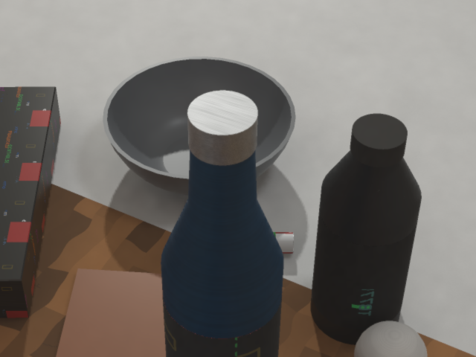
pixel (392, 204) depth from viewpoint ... 0.563 m
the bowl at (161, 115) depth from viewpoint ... 0.775 m
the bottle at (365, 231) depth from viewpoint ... 0.568 m
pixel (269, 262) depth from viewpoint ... 0.483 m
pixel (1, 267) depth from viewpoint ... 0.631 m
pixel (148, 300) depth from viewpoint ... 0.654 m
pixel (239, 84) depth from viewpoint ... 0.775 m
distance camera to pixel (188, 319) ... 0.492 m
